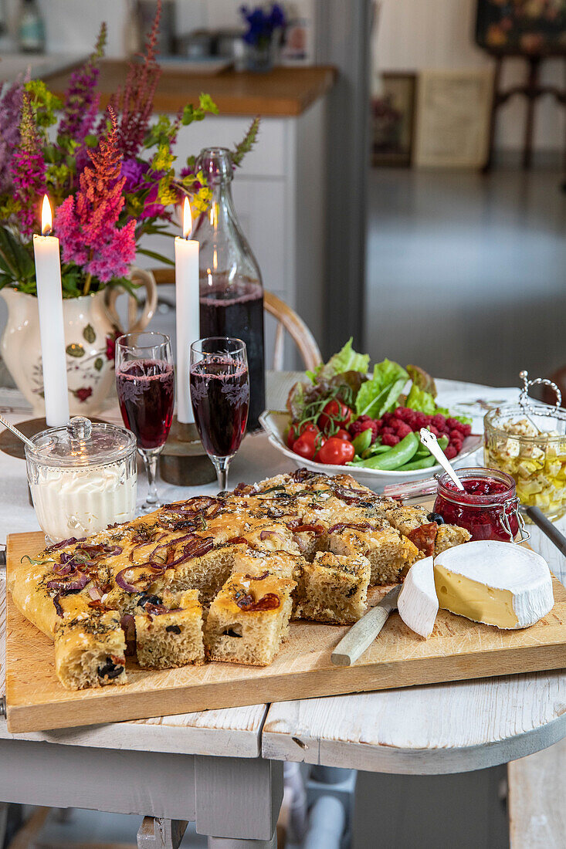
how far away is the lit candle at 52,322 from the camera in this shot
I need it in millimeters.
~1362 mm
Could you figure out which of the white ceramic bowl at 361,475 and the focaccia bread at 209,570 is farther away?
the white ceramic bowl
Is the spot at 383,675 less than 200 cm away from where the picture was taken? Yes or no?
yes
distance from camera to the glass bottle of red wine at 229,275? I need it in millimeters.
~1519 mm
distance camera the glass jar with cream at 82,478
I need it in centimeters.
~128 cm
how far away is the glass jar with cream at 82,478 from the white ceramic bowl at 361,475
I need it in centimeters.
~29 cm
